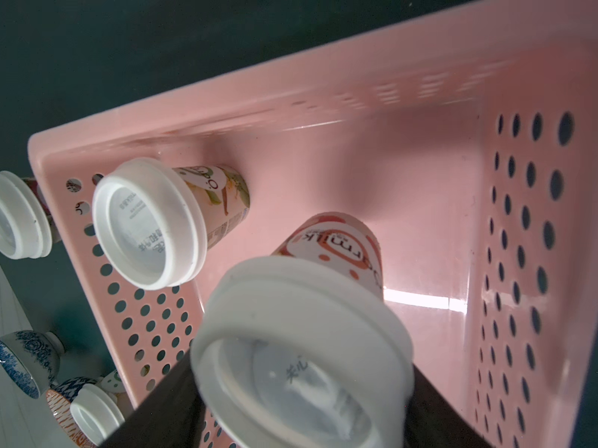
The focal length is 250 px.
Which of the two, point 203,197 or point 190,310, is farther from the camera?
point 190,310

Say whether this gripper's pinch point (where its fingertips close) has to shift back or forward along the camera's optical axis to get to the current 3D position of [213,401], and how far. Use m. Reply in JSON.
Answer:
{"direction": "back", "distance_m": 0.025}

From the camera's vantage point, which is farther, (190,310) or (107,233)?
(190,310)

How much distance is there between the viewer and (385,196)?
158 mm

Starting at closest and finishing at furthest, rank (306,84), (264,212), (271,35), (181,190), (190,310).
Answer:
(306,84), (181,190), (271,35), (264,212), (190,310)

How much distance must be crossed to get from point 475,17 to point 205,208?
131 mm

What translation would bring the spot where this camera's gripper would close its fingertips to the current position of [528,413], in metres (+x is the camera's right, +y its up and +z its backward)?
(0.095, -0.022, -0.010)

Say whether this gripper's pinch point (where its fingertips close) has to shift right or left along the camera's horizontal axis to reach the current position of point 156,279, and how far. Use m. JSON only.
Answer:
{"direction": "left", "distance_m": 0.078}

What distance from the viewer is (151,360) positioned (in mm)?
208

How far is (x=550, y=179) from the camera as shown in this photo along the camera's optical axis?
0.278ft

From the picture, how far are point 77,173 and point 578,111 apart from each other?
9.13 inches

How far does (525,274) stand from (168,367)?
0.856ft

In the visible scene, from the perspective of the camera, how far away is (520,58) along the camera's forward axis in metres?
0.067

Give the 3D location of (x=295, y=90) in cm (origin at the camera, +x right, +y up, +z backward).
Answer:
(-0.1, 3.9, -7.9)

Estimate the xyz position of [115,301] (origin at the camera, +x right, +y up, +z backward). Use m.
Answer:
(-0.135, -0.053, -0.180)

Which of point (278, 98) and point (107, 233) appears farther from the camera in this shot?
point (107, 233)

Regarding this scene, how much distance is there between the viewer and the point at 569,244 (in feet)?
0.254

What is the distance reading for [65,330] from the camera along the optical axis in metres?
0.423

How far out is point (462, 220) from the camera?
0.482 ft

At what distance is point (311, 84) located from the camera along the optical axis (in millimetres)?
76

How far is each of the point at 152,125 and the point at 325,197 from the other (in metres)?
0.108

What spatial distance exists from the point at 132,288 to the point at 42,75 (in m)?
0.246

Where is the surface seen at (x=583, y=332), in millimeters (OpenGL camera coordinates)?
(84, -30, -79)

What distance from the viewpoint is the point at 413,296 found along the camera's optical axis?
0.563ft

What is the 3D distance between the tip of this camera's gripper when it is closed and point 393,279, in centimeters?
10.3

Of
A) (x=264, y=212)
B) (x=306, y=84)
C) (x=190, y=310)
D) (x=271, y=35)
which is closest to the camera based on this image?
(x=306, y=84)

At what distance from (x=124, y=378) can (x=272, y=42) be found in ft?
0.831
